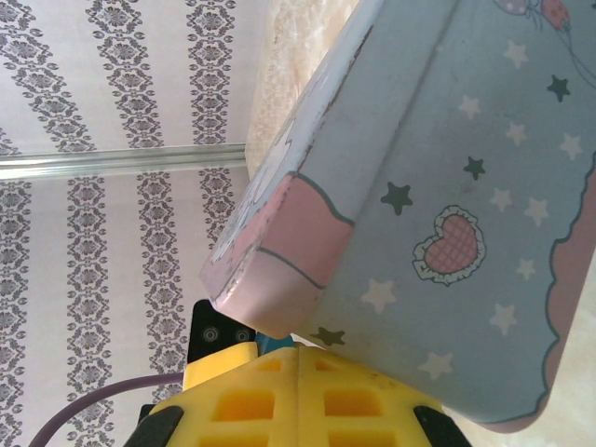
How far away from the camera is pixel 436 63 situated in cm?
8.7

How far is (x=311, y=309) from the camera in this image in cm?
8.0

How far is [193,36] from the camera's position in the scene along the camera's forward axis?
0.566 metres

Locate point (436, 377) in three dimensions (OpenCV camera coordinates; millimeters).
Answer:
(32, 35, 85)

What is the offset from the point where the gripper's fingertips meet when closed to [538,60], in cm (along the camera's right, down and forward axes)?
(6.2, -7.9, 0.1)

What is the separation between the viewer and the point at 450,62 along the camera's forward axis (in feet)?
0.288

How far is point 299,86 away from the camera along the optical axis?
40.9cm

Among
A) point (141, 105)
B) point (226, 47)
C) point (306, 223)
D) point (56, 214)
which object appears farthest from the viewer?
point (56, 214)

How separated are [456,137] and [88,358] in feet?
2.424

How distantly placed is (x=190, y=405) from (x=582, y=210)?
102 millimetres

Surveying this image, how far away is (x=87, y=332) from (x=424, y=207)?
2.412 feet

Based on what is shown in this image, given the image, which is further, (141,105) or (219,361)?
(141,105)

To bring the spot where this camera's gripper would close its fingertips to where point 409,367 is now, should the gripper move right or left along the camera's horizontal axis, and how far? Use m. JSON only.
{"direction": "right", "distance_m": 0.025}

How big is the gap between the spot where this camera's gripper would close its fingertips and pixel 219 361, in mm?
41

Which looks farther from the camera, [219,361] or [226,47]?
[226,47]

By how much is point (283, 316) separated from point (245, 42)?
61.1cm

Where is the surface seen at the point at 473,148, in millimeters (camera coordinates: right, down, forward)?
(43, -19, 88)

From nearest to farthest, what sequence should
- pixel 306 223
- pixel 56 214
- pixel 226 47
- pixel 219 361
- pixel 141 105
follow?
pixel 306 223, pixel 219 361, pixel 226 47, pixel 141 105, pixel 56 214

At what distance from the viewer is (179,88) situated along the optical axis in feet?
2.151

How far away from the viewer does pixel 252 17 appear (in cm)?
55.4

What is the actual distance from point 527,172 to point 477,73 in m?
0.028

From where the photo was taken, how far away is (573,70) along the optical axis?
0.317 ft

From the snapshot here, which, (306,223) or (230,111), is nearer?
(306,223)

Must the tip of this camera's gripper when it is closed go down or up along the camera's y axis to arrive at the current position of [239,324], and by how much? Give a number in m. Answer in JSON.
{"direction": "down", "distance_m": 0.022}

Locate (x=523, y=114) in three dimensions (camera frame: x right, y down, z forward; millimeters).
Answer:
(57, -29, 92)

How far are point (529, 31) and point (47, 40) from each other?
0.638 metres

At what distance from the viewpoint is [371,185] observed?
81mm
